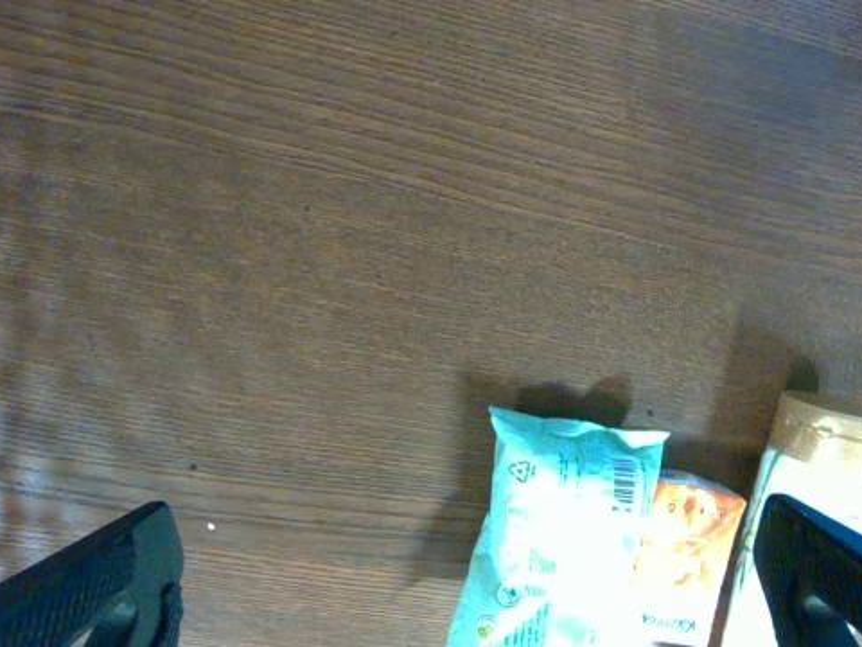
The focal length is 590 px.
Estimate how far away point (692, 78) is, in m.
0.271
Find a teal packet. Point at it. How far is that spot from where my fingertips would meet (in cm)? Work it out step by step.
Where the fingertips would meet: at (466, 531), depth ≈ 9.5 cm
Teal packet: at (548, 593), depth ≈ 24.9 cm
Ahead = object depth - fingertip depth = 24.9 - 9.5 = 15.4 cm
Right of the fingertips ≈ 3.4 cm
Down from the fingertips ≈ 8.1 cm
Distance = √(ahead² + right² + down²) = √(15.4² + 3.4² + 8.1²) = 17.7 cm
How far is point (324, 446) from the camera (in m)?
0.268
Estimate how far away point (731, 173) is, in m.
0.277
